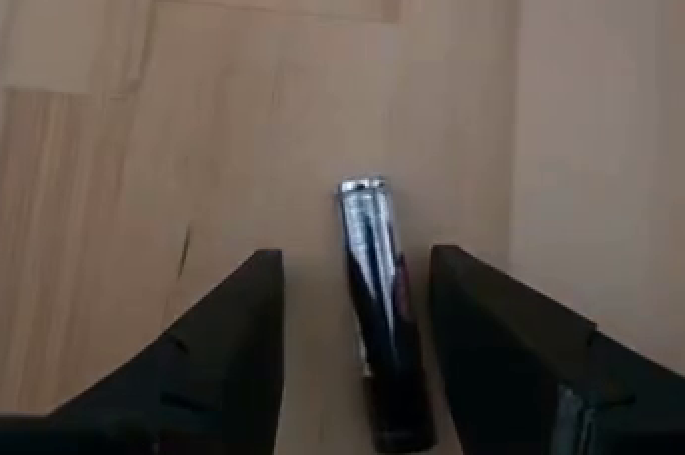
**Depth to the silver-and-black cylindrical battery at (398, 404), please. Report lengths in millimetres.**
98 millimetres

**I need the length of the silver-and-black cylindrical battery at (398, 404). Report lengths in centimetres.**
4.2 centimetres

